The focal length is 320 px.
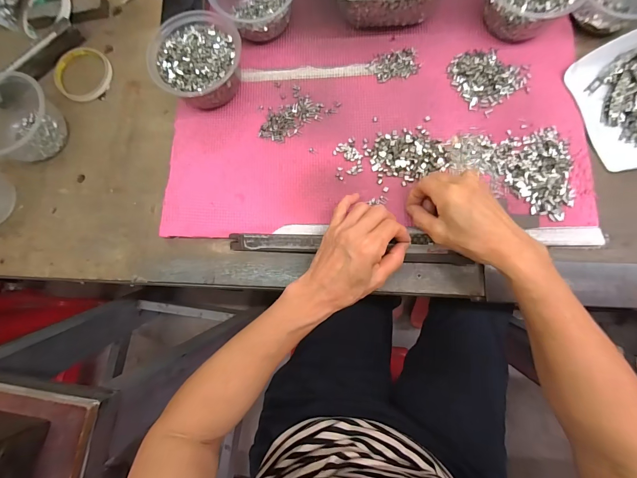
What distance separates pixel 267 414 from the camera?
516mm

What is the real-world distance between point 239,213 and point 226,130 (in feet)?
0.390

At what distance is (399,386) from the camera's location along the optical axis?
0.555m

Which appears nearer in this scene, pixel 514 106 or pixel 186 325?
pixel 514 106

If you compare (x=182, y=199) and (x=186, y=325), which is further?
(x=186, y=325)

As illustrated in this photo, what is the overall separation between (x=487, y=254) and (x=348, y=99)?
26.2 centimetres

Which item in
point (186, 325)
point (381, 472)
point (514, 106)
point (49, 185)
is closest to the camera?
point (381, 472)

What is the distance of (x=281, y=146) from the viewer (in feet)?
1.375

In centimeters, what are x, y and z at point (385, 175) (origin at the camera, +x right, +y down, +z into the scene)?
(8.4, -7.9, 39.8)

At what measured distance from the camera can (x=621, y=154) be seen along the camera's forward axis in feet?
1.253

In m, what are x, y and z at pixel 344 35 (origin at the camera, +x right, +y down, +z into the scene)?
(0.037, -0.283, 0.444)

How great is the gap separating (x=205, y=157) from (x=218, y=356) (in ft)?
0.827

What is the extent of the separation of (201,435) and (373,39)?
20.38 inches

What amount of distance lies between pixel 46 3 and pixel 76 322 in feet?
2.044

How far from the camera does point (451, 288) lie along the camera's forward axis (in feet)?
1.246

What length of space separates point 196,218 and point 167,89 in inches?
6.34

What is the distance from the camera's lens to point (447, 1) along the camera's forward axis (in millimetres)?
431

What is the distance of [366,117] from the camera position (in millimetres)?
416

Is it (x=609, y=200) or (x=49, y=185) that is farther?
(x=49, y=185)

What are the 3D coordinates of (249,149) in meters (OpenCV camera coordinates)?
(-0.091, -0.117, 0.421)

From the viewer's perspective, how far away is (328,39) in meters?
0.447

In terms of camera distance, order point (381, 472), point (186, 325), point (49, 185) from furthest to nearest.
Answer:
point (186, 325)
point (49, 185)
point (381, 472)

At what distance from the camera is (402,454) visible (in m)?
0.404
